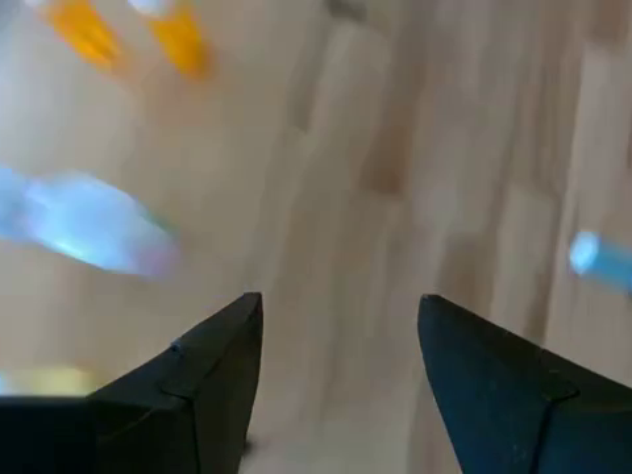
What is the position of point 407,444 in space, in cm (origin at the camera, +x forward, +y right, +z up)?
(32.4, 7.0, -15.9)

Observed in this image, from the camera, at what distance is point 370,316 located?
13.67 inches

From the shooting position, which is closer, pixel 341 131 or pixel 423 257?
pixel 423 257

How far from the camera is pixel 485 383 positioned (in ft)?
0.247

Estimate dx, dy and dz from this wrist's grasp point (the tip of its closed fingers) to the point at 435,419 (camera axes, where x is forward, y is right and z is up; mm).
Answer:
(217, 83, -120)

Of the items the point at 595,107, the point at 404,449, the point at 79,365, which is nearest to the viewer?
the point at 404,449

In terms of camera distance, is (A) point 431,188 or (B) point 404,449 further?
(A) point 431,188

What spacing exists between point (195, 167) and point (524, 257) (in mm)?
294

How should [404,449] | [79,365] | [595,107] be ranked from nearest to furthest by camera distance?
[404,449], [79,365], [595,107]

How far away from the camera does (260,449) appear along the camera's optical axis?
1.085 ft

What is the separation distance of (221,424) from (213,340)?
0.048 feet

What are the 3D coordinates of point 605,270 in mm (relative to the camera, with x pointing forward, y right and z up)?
(339, 229, -27)

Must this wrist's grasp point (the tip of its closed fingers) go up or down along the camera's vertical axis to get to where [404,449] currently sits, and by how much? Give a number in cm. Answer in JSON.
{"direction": "down", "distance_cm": 14.2}

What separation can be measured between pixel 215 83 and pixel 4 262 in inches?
9.72

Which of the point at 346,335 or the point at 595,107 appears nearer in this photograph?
the point at 346,335

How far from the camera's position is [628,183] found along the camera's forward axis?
0.354 m

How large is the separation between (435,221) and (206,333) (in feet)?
1.008

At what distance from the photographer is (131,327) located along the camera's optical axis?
358 millimetres

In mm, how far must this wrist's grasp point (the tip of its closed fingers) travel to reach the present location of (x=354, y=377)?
247

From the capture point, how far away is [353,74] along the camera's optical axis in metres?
0.397

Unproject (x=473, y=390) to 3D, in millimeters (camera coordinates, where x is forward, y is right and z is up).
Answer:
(80, 29, -29)

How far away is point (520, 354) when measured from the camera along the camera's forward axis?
7.4 centimetres

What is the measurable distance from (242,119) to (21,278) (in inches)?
9.38

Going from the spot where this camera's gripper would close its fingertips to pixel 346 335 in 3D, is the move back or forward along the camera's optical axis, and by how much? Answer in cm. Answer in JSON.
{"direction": "forward", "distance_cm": 23.6}

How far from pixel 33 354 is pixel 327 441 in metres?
0.247

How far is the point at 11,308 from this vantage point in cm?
35.2

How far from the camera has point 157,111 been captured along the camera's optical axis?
405mm
